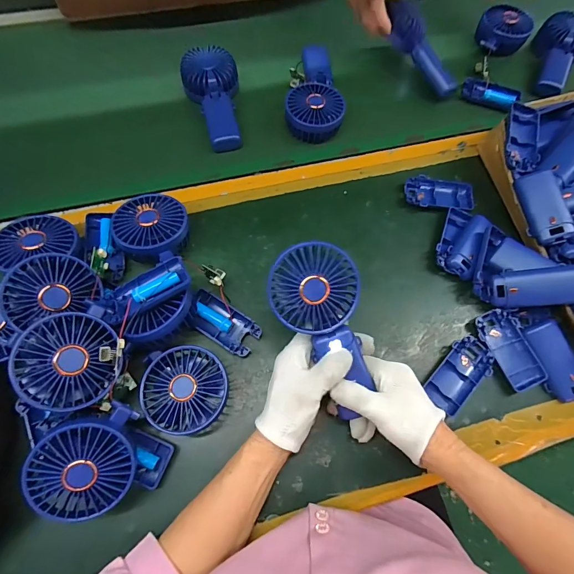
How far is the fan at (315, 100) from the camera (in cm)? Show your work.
Endpoints: (315, 45), (315, 143)
Physical span ≈ 15.6 cm
Apparent span = 143 - 45 = 98 px
Focal length ≈ 360 px
Depth = focal length * physical span / apparent span = 360 * 15.6 / 98 = 57.3 cm
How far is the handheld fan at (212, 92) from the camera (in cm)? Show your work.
Endpoints: (204, 47), (221, 152)
Physical span ≈ 16.2 cm
Apparent span = sqrt((221 - 204)^2 + (152 - 47)^2) = 106 px
Depth = focal length * physical span / apparent span = 360 * 16.2 / 106 = 55.0 cm
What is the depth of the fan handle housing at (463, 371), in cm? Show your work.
Endpoints: (484, 345), (433, 403)
Physical span ≈ 9.1 cm
Apparent span = sqrt((484 - 433)^2 + (403 - 345)^2) = 77 px
Depth = focal length * physical span / apparent span = 360 * 9.1 / 77 = 42.5 cm
